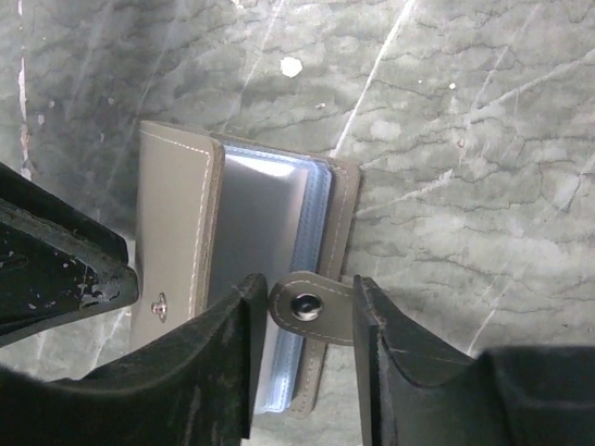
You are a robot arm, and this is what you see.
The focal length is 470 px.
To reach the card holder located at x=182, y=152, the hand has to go left.
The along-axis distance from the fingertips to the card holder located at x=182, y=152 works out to 2.8cm.
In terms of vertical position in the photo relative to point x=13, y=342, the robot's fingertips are further up.
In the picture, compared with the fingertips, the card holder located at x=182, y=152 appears higher.
